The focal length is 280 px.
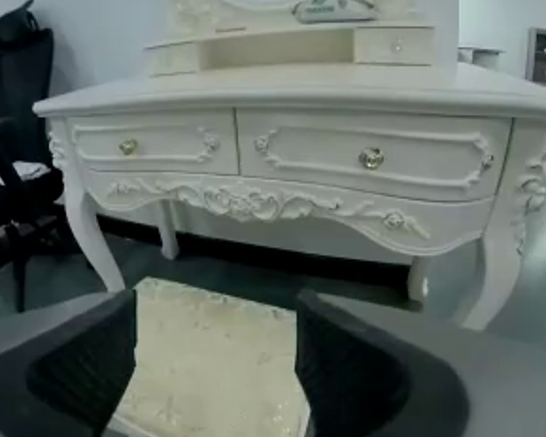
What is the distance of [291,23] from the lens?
1.829 ft

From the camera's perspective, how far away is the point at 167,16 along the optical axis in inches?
25.64

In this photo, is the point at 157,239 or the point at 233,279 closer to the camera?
the point at 233,279

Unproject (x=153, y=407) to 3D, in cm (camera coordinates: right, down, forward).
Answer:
(-14.4, 25.9, 34.1)

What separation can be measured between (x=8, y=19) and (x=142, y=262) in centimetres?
118.4

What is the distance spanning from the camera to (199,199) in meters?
0.51

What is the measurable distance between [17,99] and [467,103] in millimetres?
1376

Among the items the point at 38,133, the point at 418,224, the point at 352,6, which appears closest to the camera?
the point at 418,224

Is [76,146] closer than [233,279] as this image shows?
Yes

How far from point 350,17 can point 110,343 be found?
0.64m

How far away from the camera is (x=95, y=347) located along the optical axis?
0.07m

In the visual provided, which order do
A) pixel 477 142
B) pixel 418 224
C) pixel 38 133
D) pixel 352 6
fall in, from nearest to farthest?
pixel 477 142
pixel 418 224
pixel 352 6
pixel 38 133

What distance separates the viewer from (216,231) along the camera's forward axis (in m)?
1.12

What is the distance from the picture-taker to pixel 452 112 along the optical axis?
31.8cm

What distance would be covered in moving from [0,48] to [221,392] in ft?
4.83

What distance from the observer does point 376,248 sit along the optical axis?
99.6 centimetres

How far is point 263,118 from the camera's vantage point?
1.325ft

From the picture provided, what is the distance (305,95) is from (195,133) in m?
0.19

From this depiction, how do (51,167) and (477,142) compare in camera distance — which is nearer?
(477,142)

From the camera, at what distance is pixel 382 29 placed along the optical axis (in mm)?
504

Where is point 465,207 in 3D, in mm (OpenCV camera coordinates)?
(277, -6, 391)

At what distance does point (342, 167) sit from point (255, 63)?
0.40m

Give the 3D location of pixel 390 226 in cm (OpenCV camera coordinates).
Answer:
(17.5, 1.5, 43.3)
